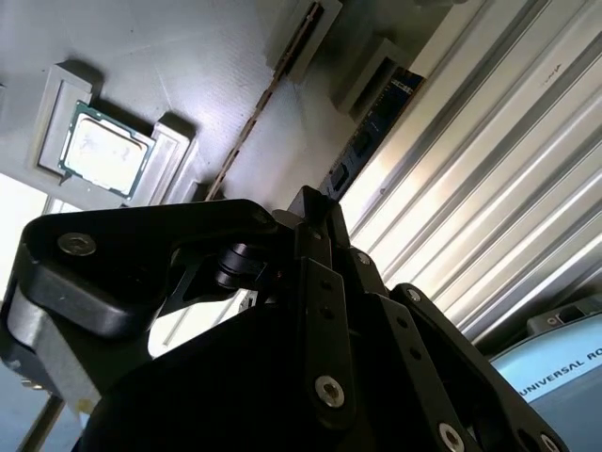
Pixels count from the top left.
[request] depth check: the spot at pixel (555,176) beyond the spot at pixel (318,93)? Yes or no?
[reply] Yes
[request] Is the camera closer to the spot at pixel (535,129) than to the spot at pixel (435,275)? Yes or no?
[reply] Yes
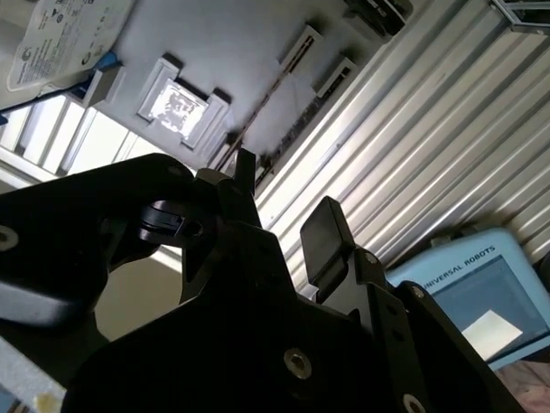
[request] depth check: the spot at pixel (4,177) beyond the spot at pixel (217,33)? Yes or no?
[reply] Yes
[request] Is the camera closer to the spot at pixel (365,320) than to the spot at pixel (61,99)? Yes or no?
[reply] Yes
